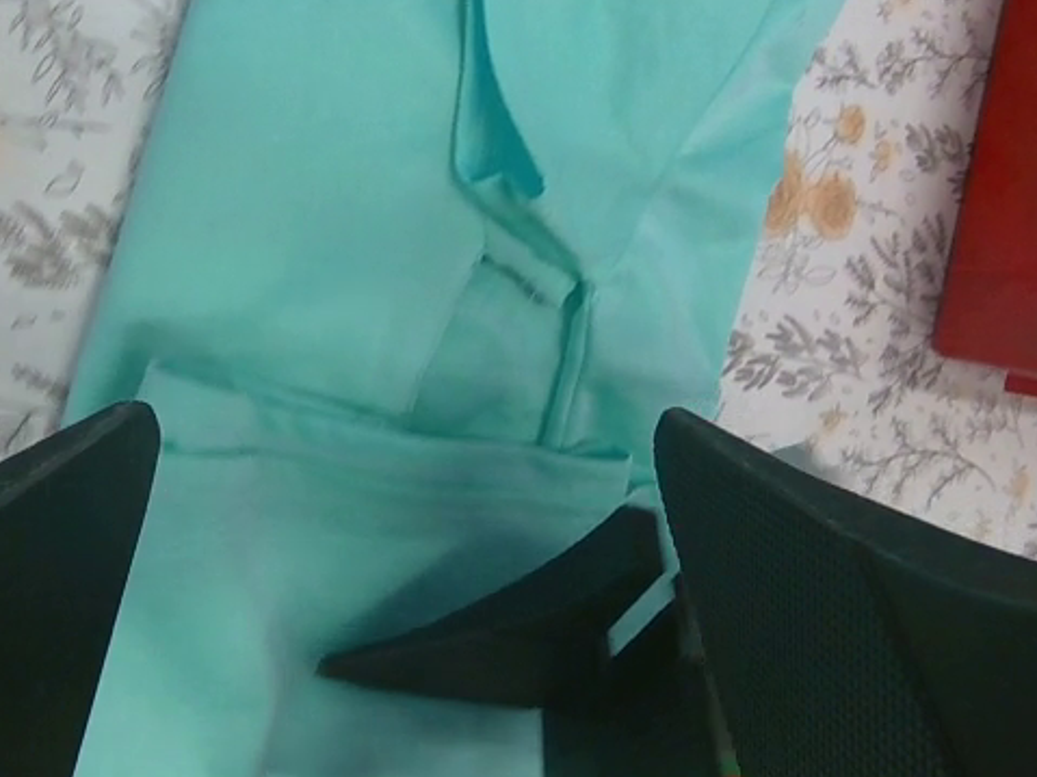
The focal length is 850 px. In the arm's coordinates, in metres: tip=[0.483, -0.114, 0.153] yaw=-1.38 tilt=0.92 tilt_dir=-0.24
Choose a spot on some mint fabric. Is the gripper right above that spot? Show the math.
Mint fabric: at (460, 169)
Spot straight below the gripper: (212, 358)
Error right in the image ≈ 0.081 m
Error up in the image ≈ 0.060 m
Image right, in the arm's axes = (cos(yaw), sin(yaw)) = (cos(-1.38), sin(-1.38)) = (0.190, -0.982)
Image up, in the arm's axes = (-sin(yaw), cos(yaw)) = (0.982, 0.190)
Move = error right × image right + error up × image up = 0.081 × (0.190, -0.982) + 0.060 × (0.982, 0.190) = (0.074, -0.068) m
Goal = tip + move = (0.483, -0.114) + (0.074, -0.068) = (0.557, -0.182) m
Distance to move = √(0.074² + (-0.068)²) = 0.100 m
Lined up (within 0.02 m)? 0.100 ≥ 0.02, so no
